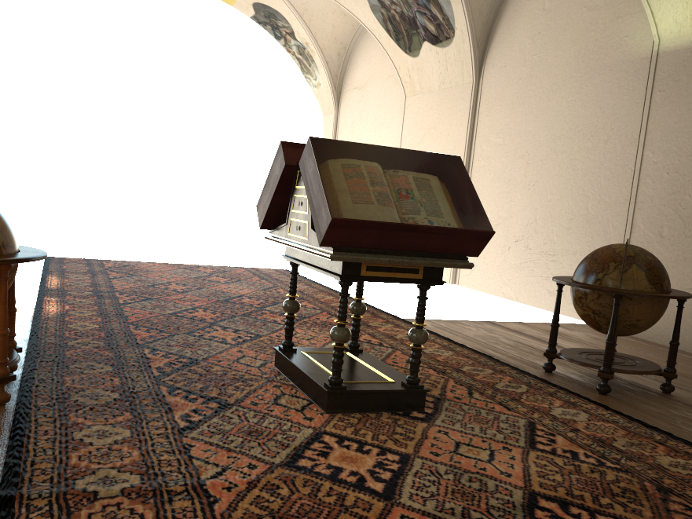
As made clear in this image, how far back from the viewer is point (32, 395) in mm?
4685

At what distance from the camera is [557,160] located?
1205cm

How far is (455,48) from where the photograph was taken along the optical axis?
14.7m

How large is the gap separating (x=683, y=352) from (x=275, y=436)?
270 inches

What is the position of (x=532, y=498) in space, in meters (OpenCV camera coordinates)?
(1.02, 1.32, 3.79)

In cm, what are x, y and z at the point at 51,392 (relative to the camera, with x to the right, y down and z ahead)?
(-206, 93, 479)

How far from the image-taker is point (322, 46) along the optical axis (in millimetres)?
20592

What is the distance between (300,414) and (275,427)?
346 mm

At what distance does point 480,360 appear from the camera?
726 centimetres

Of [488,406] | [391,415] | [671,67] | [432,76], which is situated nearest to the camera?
[391,415]

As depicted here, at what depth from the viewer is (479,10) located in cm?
1387

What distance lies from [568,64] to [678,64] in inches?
96.5

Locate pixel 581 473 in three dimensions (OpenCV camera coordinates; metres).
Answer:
(1.44, 1.31, 4.24)

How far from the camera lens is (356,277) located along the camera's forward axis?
192 inches

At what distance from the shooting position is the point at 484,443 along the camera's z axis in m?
4.65

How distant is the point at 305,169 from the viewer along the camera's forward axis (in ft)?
16.4

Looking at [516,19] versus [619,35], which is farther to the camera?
[516,19]

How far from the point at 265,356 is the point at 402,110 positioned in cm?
1228

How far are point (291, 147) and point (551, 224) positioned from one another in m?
7.60

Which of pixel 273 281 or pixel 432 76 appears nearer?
pixel 273 281

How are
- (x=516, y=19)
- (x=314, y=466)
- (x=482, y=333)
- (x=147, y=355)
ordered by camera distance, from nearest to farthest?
(x=314, y=466), (x=147, y=355), (x=482, y=333), (x=516, y=19)

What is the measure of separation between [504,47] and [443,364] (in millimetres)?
8788

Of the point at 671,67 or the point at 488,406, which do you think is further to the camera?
the point at 671,67
